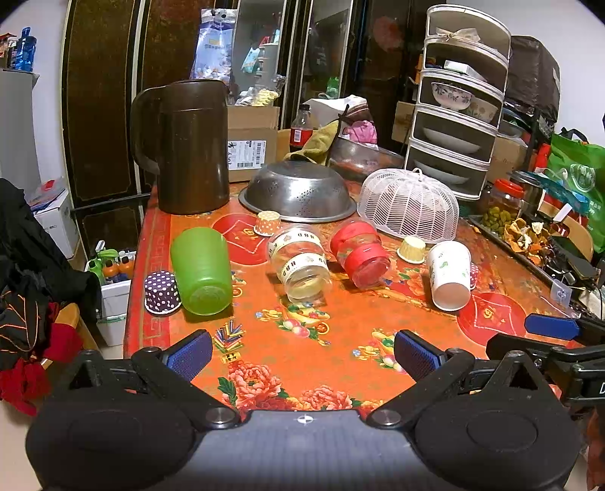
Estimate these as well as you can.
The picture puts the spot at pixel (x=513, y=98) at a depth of 71.1 cm.
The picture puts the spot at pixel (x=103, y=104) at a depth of 70.9 cm.
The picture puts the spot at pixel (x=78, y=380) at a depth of 6.6 cm.
